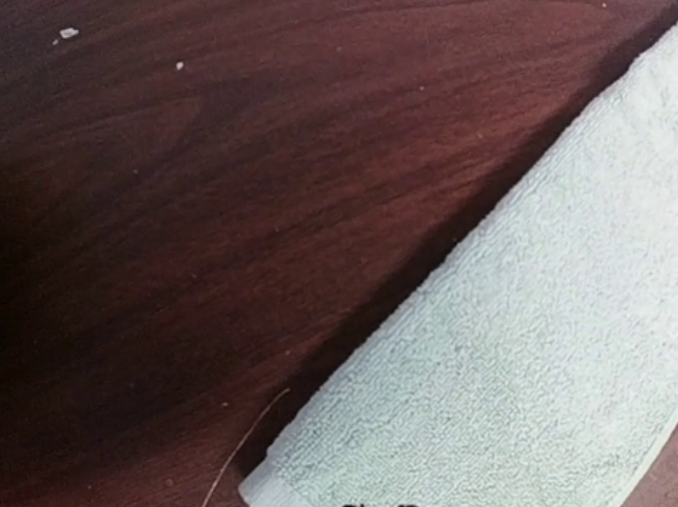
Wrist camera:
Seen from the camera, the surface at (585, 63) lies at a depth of 0.194 m.
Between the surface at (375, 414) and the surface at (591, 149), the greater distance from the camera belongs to the surface at (591, 149).
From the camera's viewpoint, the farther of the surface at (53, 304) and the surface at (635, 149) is the surface at (635, 149).
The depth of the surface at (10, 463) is 0.135 m.
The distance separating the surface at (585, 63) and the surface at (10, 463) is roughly 0.292 m.
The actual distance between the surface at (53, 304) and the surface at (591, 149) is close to 0.213 m.
